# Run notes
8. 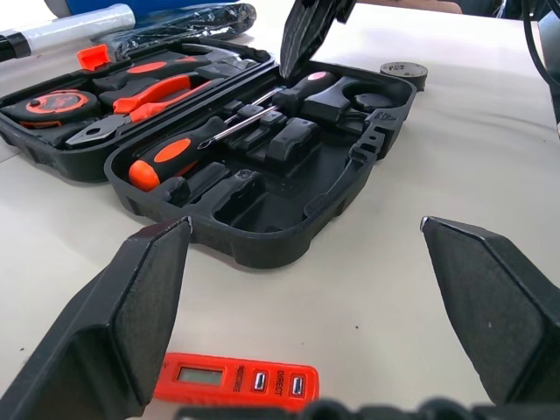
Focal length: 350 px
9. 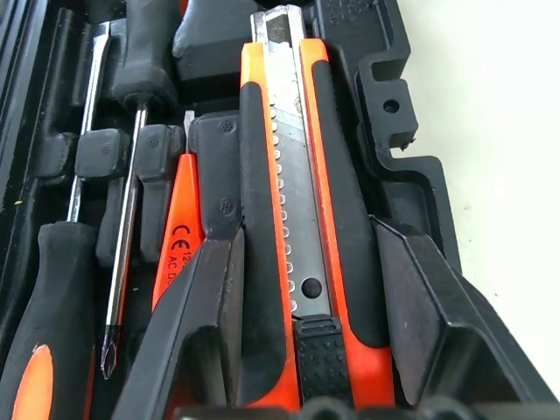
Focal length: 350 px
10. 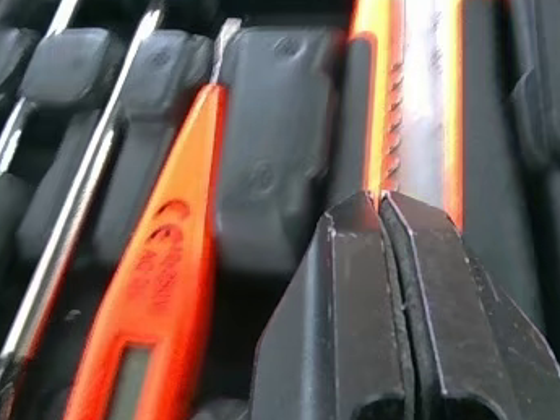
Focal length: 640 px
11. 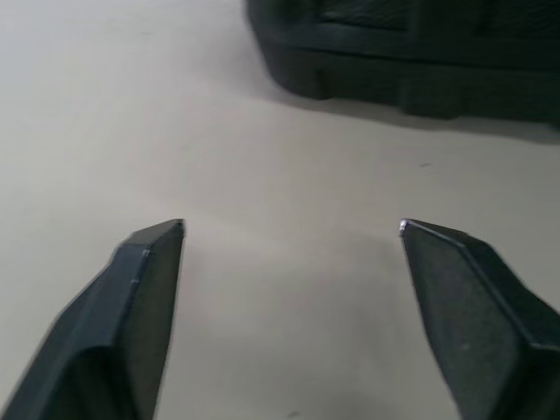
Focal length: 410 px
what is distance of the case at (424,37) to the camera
Around 11.6 centimeters.
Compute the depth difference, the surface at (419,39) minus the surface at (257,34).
Around -2.0 centimeters.
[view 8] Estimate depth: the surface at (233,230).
Around 17.8 centimeters.
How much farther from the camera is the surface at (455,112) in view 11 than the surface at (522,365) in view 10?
7.3 centimeters.
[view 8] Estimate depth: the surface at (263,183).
Around 22.5 centimeters.
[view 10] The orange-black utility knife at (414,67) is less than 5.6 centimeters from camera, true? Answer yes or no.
No.
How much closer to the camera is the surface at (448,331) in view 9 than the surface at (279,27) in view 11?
7.5 centimeters.
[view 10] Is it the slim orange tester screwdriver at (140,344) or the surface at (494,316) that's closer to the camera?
The surface at (494,316).
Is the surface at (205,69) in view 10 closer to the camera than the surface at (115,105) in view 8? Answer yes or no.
Yes.
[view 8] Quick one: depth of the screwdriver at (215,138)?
Around 25.0 centimeters.
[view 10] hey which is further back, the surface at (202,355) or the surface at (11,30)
The surface at (11,30).
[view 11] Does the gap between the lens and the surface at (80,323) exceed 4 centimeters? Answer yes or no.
Yes.
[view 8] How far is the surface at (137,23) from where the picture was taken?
Around 53.2 centimeters.
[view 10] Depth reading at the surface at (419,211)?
Around 8.9 centimeters.
